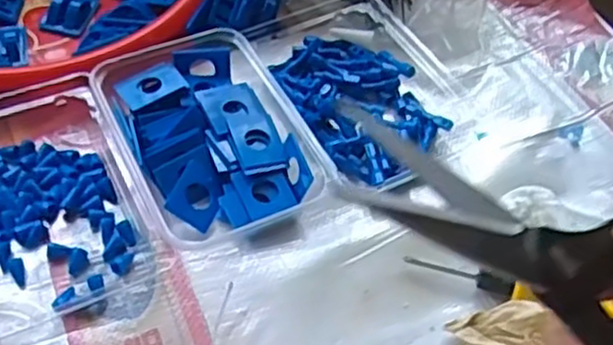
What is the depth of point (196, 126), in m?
0.466
